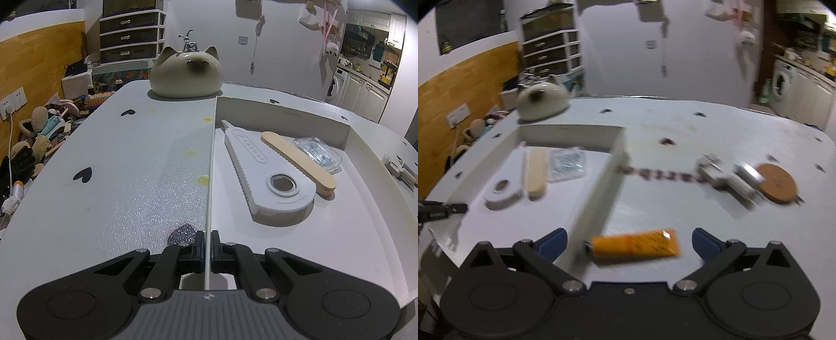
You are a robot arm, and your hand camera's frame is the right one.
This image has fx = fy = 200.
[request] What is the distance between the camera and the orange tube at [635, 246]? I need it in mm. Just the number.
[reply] 216
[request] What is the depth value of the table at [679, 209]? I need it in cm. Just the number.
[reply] 26.7
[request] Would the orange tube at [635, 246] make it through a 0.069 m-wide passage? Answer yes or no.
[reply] yes
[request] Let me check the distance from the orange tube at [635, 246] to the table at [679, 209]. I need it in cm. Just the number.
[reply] 8.8
